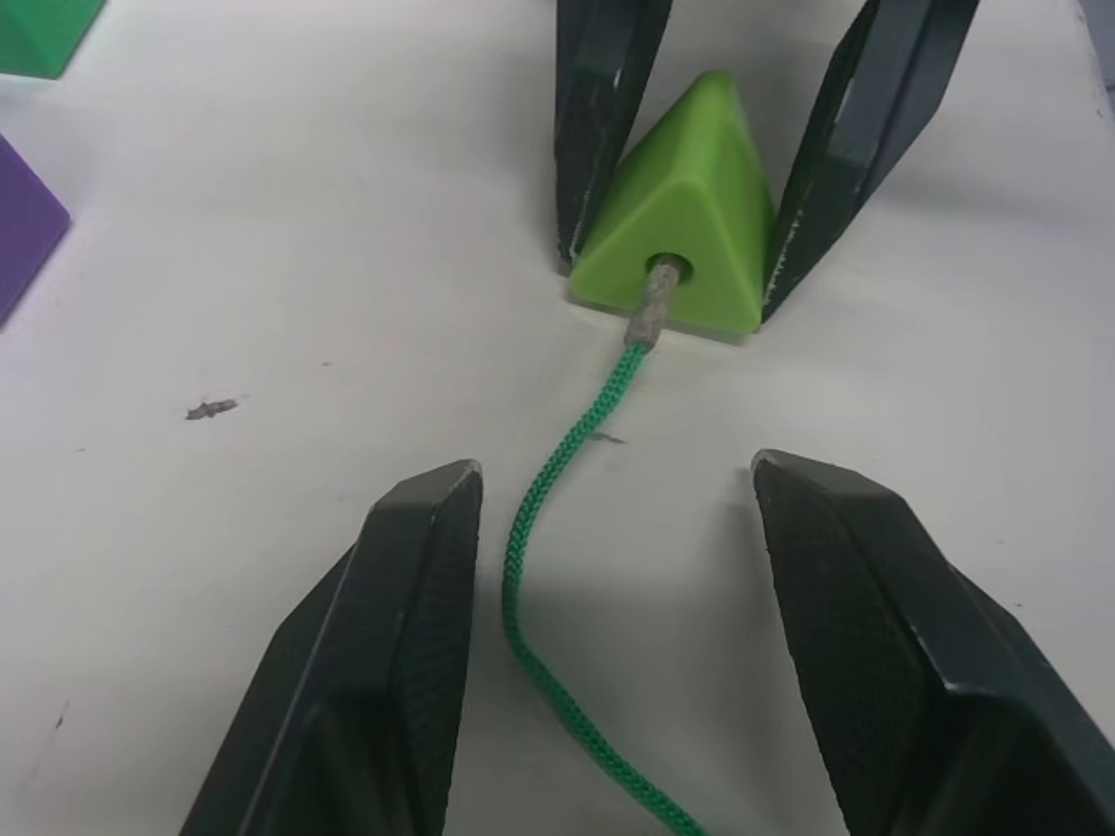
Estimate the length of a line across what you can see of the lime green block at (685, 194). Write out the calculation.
True size ≈ 2.7 cm
Endpoints: (615, 178), (772, 215)
Size in the image = √((772 − 615)² + (215 − 178)²) = 161 px
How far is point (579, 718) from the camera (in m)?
0.086
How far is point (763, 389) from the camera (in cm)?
11.4
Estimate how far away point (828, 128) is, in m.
0.099
